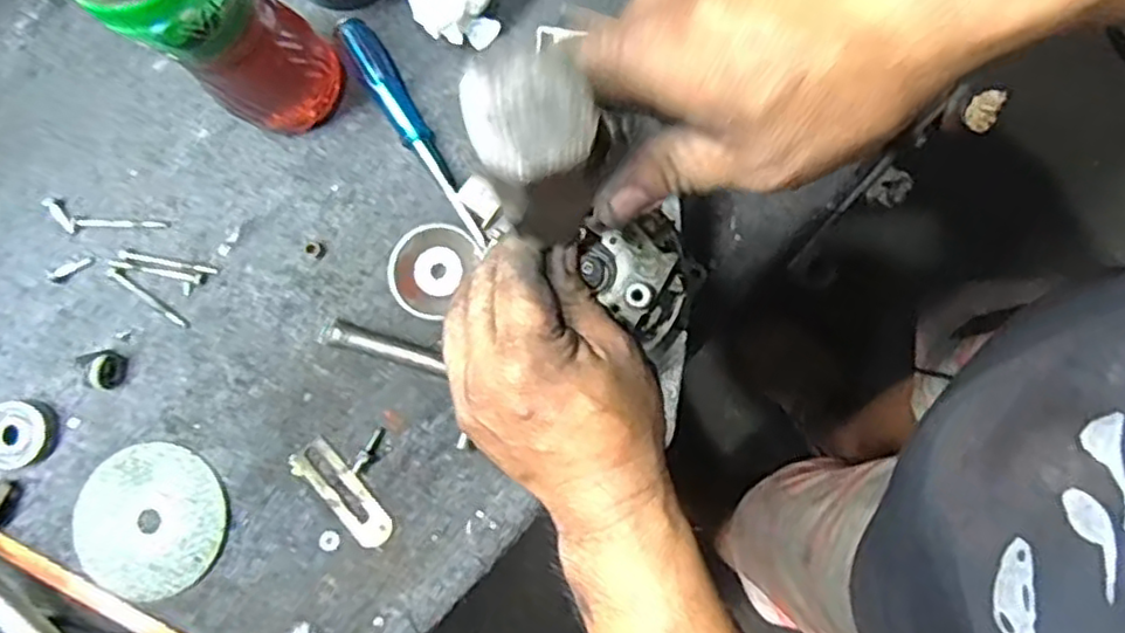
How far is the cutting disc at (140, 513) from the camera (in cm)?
51.2
